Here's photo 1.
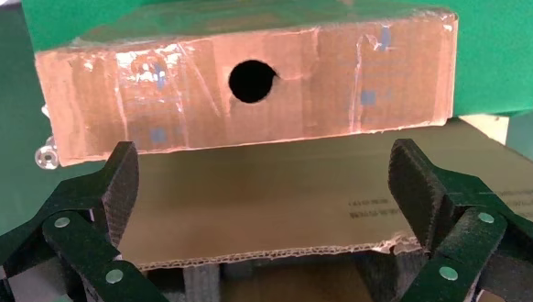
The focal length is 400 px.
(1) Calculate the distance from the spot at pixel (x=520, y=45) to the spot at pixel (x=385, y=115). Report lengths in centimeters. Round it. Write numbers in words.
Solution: Thirty centimetres
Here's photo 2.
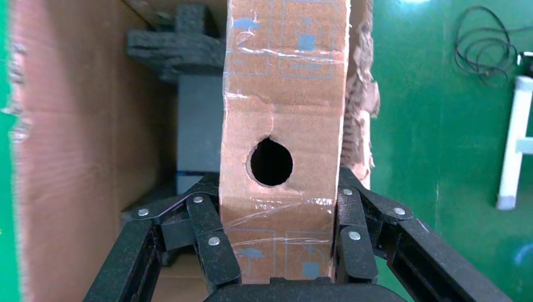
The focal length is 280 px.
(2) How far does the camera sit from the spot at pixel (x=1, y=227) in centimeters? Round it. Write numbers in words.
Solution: Forty-three centimetres
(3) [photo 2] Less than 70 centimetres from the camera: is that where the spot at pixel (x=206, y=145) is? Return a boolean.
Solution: True
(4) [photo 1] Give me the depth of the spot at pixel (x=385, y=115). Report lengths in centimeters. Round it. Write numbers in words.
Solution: Eighteen centimetres
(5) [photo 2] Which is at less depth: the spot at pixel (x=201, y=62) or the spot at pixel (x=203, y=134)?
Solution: The spot at pixel (x=201, y=62)
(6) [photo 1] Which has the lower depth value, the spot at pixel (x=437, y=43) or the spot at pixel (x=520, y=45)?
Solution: The spot at pixel (x=437, y=43)
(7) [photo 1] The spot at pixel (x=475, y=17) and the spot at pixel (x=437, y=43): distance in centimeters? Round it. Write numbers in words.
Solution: Twenty-six centimetres
